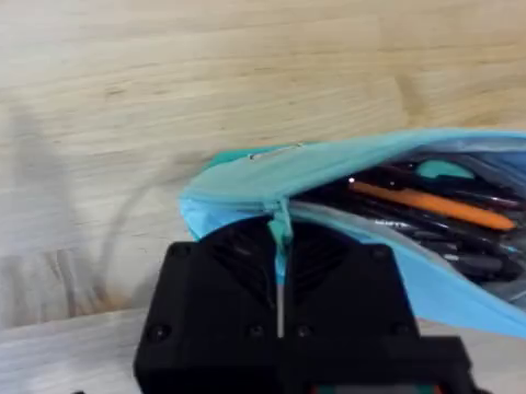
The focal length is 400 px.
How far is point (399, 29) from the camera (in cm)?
29.4
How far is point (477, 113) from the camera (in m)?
0.295
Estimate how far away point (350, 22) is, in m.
0.291
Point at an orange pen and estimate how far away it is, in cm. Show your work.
Position in the image: (431, 205)
Opposite edges: (357, 183), (516, 226)
Apparent size = √((516 - 357)² + (226 - 183)²) = 165 px
Actual size ≈ 10.6 cm
Depth = focal length · actual size / apparent size = 400 · 10.6 / 165 = 25.7 cm
